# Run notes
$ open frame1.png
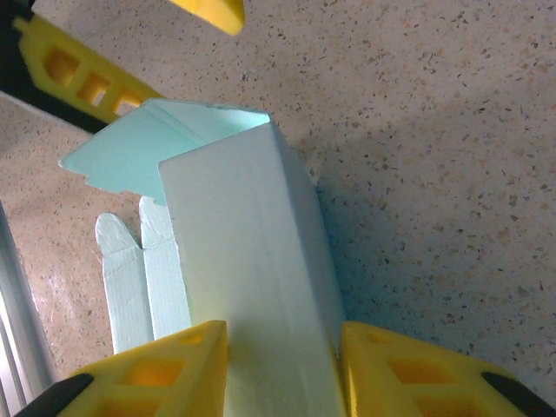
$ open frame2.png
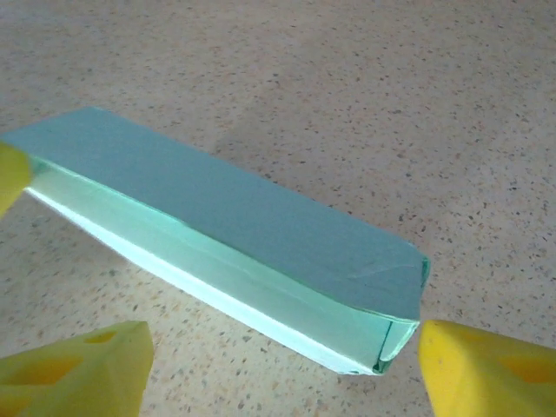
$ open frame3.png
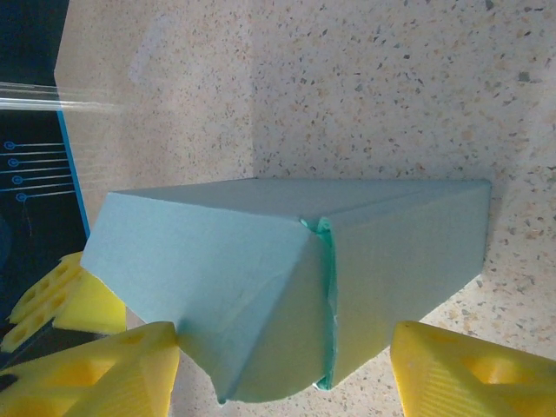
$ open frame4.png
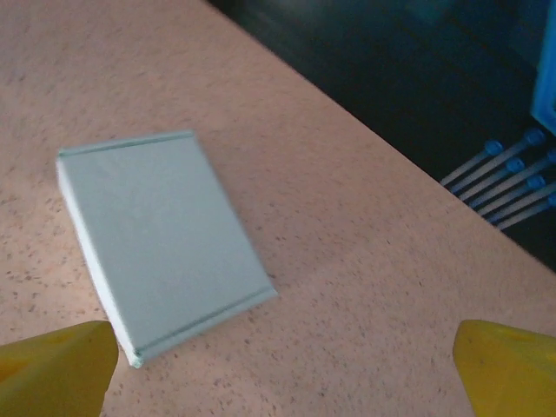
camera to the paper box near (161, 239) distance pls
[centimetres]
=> About 23.1 centimetres
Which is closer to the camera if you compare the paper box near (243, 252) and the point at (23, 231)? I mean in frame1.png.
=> The paper box near (243, 252)
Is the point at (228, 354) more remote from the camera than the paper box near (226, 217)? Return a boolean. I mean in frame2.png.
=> True
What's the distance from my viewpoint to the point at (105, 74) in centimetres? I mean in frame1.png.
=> About 11.5 centimetres
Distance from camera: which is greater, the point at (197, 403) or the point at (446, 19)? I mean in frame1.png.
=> The point at (446, 19)
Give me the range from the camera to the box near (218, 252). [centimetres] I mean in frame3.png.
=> About 9.3 centimetres
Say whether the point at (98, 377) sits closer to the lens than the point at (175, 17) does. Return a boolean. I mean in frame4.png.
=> True
